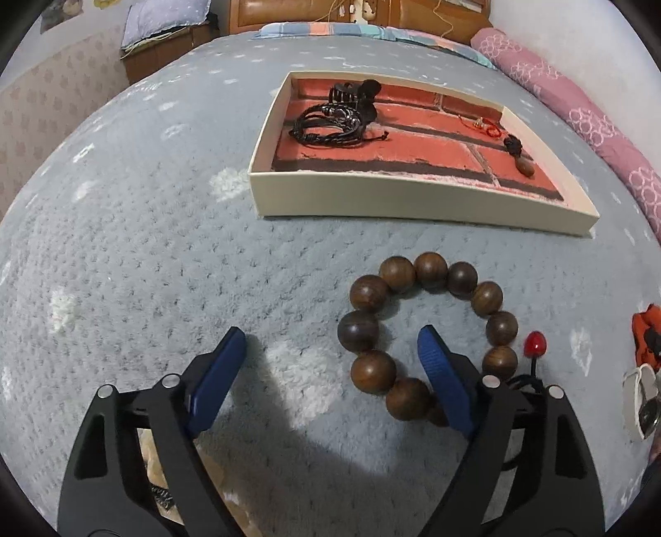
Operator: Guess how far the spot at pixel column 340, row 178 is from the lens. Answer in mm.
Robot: Maybe 133 mm.
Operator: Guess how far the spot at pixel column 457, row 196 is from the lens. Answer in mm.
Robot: Maybe 142 mm.
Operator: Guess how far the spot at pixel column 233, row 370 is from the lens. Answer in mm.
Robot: Maybe 93 mm.
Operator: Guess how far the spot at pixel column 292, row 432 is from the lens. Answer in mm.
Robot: Maybe 93 mm.
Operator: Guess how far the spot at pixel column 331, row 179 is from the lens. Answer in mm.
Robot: Maybe 134 mm.
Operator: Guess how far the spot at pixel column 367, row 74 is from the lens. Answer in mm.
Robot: Maybe 264 mm.
